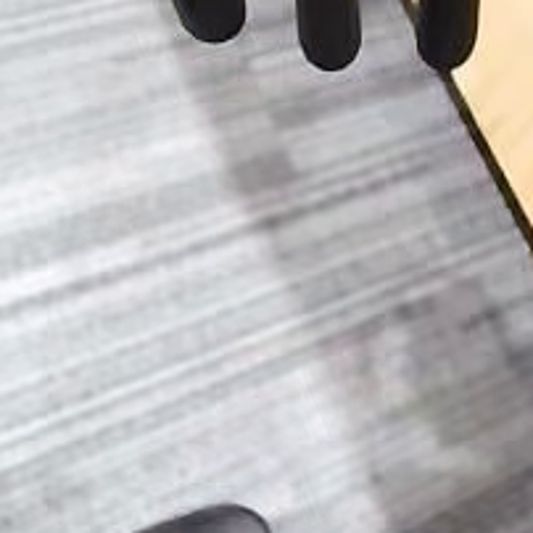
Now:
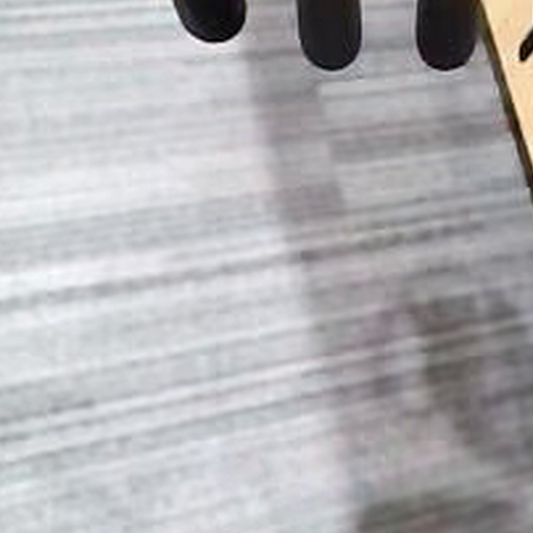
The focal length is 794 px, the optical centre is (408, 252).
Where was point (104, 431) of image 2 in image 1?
[107, 419]
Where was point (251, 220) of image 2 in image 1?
[209, 198]
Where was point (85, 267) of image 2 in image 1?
[58, 269]
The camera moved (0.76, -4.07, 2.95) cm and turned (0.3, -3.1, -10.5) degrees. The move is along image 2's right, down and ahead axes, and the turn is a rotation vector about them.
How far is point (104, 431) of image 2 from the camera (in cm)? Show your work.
Same point in image 1: (107, 419)
Lens distortion: small
Without the rotation = (107, 419) rotated by (-0.3, 3.1, 10.5) degrees = (130, 367)
Shift in y = 367 - 431 = -64 px
Pixels from centre = 367 - 252 = 115 px
Depth = (focal length × move down - pixels from centre × move ahead) / shift = (794 × (-4.07) - 115 × 2.95) / (-64) = (-3231.58 - 339.25) / (-64) = -3570.83 / (-64) = 55.8 cm
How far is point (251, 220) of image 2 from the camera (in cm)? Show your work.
Same point in image 1: (209, 198)
Lens distortion: small
Without the rotation = (209, 198) rotated by (-0.3, 3.1, 10.5) degrees = (267, 172)
Shift in y = 172 - 220 = -48 px
Pixels from centre = 172 - 252 = -80 px
Depth = (focal length × move down - pixels from centre × move ahead) / shift = (794 × (-4.07) - (-80) × 2.95) / (-48) = (-3231.58 - (-236)) / (-48) = -2995.58 / (-48) = 62.4 cm
